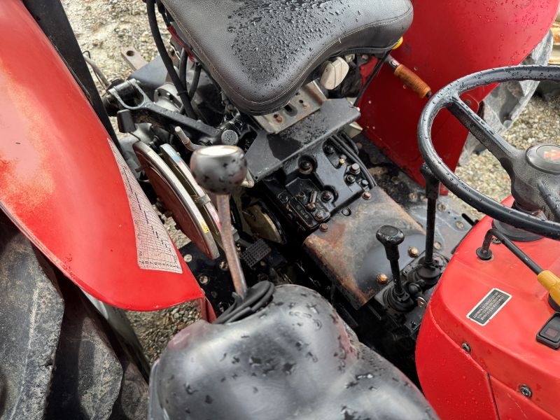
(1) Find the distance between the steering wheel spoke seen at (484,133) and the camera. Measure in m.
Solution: 1.19m
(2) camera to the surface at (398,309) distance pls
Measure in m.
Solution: 1.39m
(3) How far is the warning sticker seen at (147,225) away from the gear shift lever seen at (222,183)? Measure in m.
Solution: 0.41m
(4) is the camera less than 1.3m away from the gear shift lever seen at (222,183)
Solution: Yes
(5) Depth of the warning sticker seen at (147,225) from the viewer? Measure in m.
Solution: 1.20m
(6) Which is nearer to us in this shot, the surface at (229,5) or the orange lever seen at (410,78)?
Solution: The surface at (229,5)
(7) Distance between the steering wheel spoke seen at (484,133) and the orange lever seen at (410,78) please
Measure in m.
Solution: 0.46m
